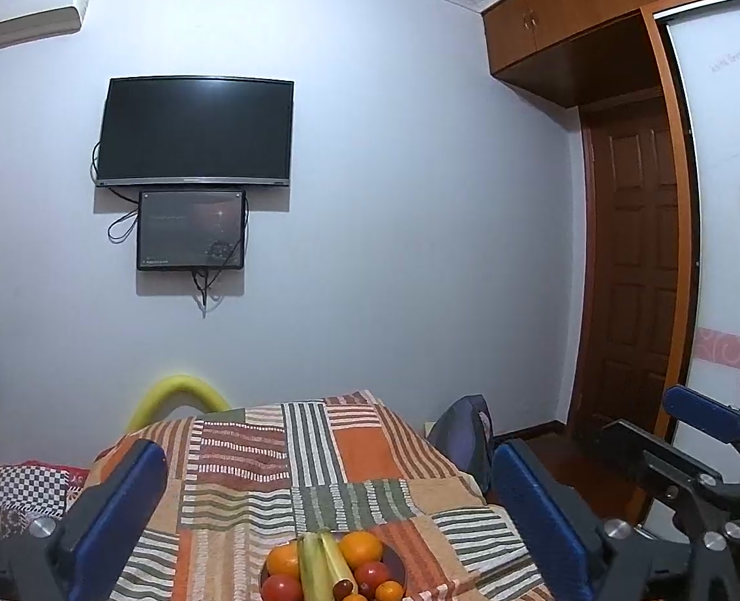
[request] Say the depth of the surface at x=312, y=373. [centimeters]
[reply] 162.7 cm
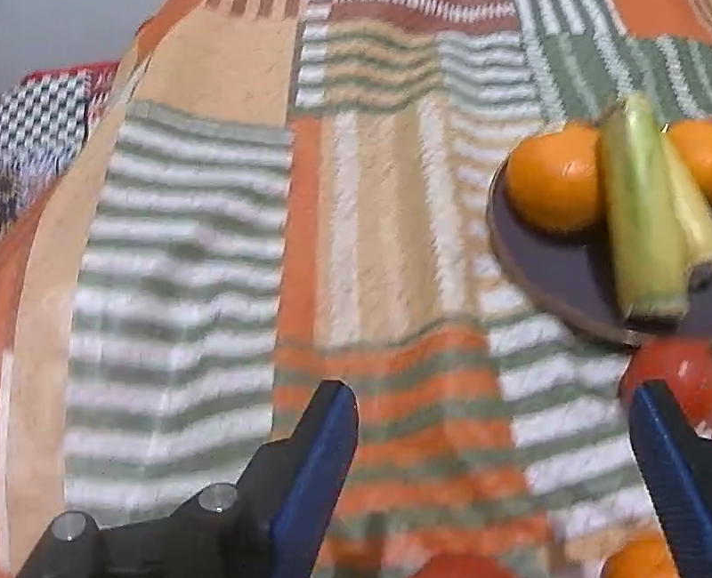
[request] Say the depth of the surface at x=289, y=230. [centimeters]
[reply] 33.9 cm
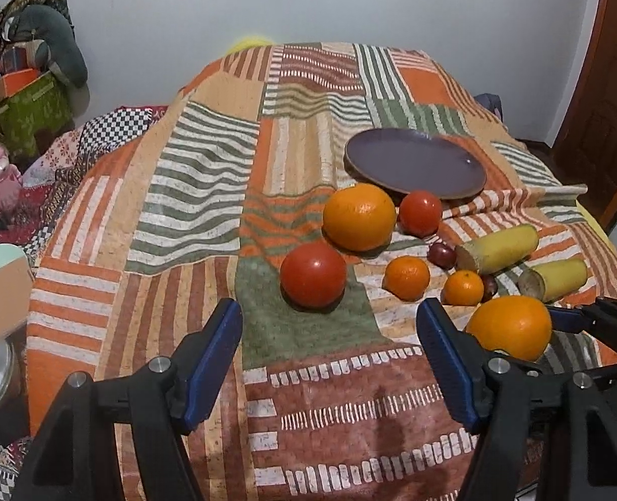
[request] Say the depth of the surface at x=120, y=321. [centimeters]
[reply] 22.3 cm
